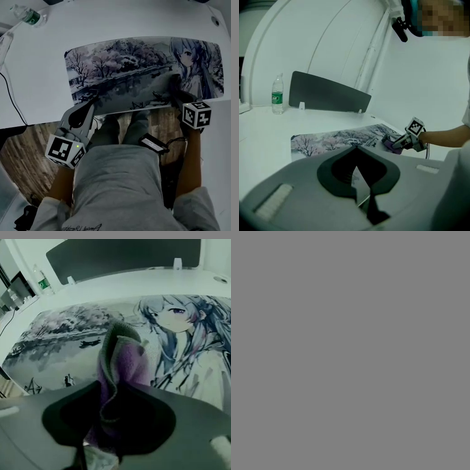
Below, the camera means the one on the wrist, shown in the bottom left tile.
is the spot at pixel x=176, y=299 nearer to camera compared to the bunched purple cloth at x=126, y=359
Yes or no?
no
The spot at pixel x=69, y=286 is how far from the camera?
478 mm
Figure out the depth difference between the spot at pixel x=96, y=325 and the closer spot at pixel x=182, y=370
87 mm
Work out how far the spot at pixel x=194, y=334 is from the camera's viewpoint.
141 mm
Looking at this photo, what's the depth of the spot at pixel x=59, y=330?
236 mm
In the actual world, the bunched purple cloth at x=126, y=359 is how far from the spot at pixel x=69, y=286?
656 mm
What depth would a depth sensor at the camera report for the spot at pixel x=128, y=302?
228 mm
